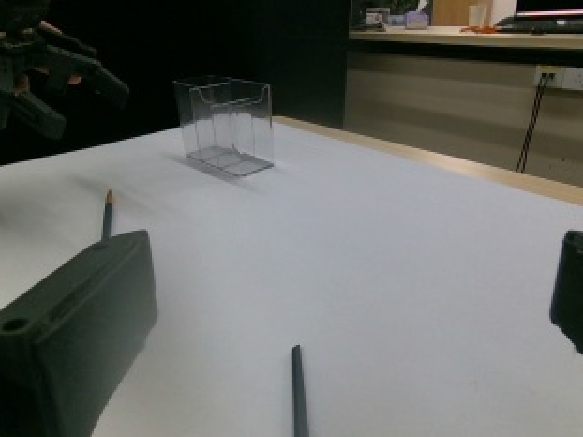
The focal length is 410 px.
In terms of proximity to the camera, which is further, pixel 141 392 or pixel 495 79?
pixel 495 79

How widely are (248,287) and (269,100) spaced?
10.43 inches

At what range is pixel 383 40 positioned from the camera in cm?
162.4

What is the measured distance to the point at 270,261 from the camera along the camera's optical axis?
33.5 cm

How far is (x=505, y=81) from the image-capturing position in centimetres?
136.1

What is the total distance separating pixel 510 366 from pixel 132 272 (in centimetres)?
22.2

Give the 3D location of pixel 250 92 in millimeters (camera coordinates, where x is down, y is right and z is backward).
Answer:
(-155, -50, -506)

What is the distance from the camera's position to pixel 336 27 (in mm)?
1366

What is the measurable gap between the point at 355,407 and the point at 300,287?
108 mm

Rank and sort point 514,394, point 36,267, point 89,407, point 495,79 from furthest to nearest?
1. point 495,79
2. point 36,267
3. point 514,394
4. point 89,407

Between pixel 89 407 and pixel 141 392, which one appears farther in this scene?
pixel 141 392

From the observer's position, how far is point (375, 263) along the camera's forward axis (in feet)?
1.061

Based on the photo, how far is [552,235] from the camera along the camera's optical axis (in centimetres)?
34.3

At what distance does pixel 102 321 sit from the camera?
72 mm

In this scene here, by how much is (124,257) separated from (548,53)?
4.955 feet

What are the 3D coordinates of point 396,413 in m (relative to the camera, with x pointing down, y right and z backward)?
(0.099, 0.053, -0.204)

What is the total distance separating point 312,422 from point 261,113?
1.204 ft

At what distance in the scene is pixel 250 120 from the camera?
0.483 meters

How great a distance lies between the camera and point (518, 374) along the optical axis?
8.59 inches

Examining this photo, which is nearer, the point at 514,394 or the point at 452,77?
the point at 514,394

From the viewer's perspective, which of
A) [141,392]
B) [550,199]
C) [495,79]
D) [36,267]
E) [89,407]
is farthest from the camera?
[495,79]

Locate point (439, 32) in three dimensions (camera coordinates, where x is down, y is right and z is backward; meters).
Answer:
(-0.715, 0.570, -1.527)

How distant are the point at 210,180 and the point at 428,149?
1.342 m
